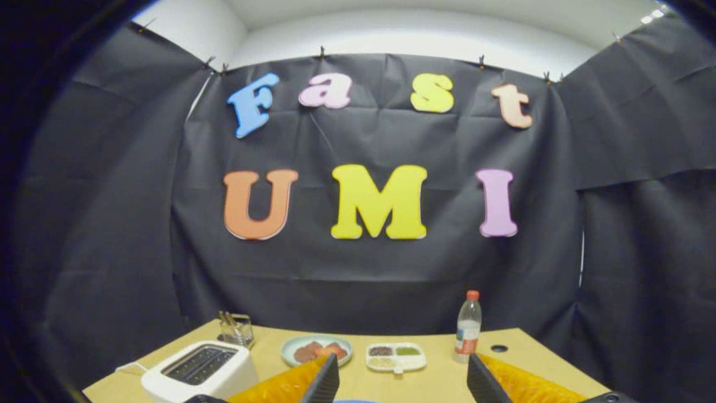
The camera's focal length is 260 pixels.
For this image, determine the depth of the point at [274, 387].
Estimated at 8.4 centimeters.

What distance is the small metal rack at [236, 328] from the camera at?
Approximately 59.3 centimeters.

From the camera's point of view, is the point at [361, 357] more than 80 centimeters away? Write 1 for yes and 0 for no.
0

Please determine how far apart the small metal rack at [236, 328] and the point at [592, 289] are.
The distance is about 128.8 centimeters.

